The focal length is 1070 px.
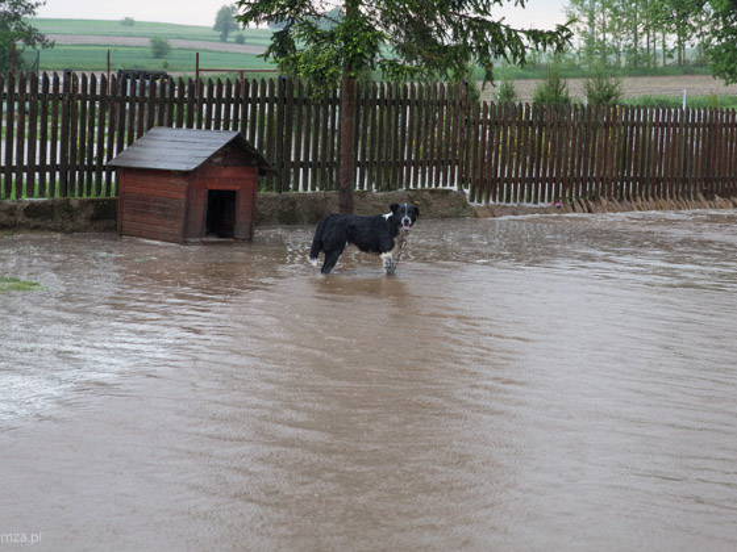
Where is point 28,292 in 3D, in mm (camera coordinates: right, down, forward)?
(-2917, 141, 9187)

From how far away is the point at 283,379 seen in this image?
21.2 feet

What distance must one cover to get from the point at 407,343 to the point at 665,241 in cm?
852

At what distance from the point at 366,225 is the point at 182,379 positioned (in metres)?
5.07

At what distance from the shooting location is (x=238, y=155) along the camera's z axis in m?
13.5

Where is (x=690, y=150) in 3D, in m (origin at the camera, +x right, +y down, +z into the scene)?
(6.45, -2.52, 21.45)

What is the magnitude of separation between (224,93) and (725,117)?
11.4 m

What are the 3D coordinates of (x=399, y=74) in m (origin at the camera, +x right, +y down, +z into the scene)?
(0.41, -2.66, 14.08)

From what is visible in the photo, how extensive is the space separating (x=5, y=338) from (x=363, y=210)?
962 centimetres

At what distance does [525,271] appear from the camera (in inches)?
455

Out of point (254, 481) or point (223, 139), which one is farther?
point (223, 139)

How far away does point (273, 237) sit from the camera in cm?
1432

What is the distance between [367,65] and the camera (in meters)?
15.7

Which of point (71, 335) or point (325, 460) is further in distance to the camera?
point (71, 335)

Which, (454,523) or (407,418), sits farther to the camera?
(407,418)

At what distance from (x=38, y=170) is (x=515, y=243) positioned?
6.39 m

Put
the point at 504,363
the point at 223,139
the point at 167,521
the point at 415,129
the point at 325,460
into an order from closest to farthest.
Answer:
1. the point at 167,521
2. the point at 325,460
3. the point at 504,363
4. the point at 223,139
5. the point at 415,129

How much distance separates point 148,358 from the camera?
22.6 ft

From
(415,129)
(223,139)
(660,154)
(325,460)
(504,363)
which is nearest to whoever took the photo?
(325,460)

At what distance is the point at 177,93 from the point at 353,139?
9.08 feet

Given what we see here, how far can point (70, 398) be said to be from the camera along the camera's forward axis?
5887 mm

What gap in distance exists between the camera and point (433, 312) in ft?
29.3

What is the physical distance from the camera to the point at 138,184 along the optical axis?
1354cm
